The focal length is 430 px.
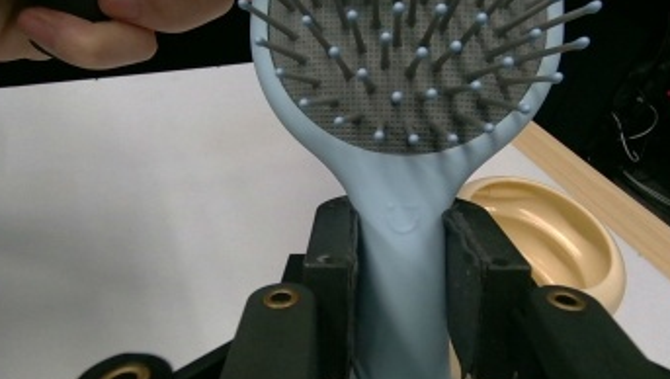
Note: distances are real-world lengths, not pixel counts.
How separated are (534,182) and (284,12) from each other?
0.714 ft

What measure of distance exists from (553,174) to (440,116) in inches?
16.88

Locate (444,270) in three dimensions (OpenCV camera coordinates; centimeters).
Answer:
(2.3, 1.7, 8.6)

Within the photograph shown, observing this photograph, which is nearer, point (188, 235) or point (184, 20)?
point (184, 20)

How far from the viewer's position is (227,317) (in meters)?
0.275

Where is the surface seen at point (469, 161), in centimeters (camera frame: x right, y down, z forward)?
(2.7, -0.6, 8.4)

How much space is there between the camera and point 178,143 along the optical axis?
15.50 inches

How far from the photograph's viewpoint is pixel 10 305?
267 millimetres

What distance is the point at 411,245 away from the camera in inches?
3.33

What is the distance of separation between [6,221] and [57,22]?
23.3 cm

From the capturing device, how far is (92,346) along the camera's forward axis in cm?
25.3

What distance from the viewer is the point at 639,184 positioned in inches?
58.22

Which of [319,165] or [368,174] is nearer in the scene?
[368,174]

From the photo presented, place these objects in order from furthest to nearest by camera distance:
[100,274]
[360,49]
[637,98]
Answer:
[637,98]
[100,274]
[360,49]

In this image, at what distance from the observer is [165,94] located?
0.447m

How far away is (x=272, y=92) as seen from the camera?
0.285ft

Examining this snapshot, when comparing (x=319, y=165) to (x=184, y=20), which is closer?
(x=184, y=20)

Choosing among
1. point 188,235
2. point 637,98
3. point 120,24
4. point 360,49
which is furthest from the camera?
point 637,98

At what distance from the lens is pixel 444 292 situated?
0.086m

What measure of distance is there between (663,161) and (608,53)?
600mm

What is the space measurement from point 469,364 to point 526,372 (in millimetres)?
11

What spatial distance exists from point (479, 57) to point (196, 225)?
11.19 inches

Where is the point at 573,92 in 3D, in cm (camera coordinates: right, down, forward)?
(72.7, -29.5, 126.2)
